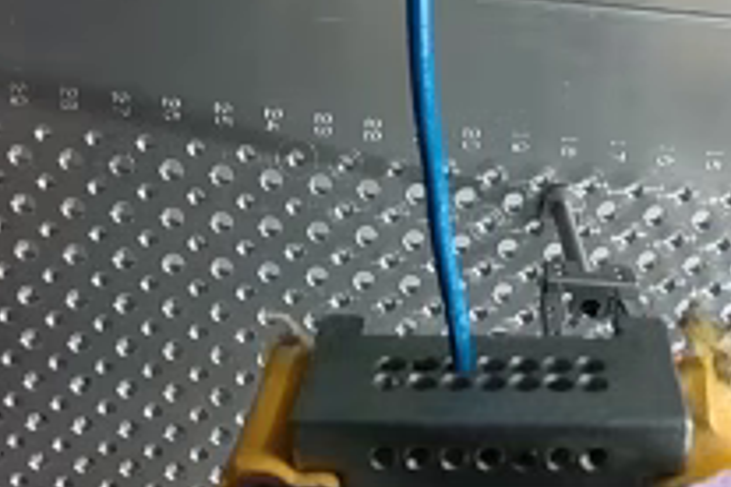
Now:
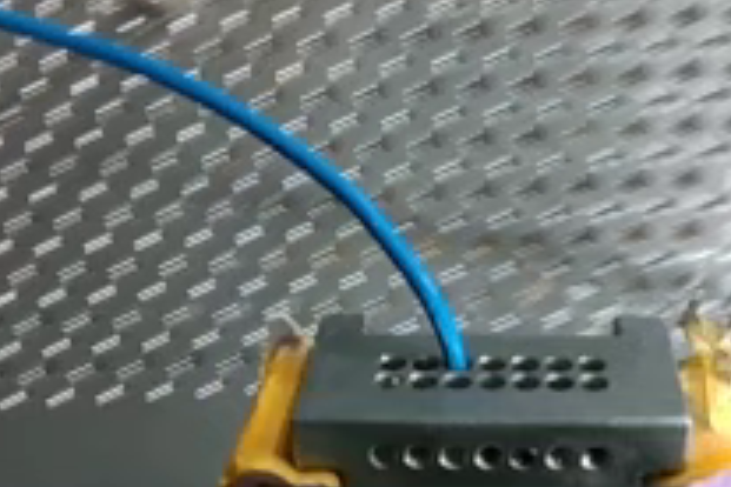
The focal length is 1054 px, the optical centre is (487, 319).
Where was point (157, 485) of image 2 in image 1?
out of view
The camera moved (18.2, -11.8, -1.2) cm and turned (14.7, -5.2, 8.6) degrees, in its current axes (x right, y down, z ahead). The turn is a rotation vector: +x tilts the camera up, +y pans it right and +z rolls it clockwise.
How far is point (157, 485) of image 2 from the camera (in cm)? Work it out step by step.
Match in image 1: out of view, so can't triangulate
Depth by eye ≈ 43.4 cm
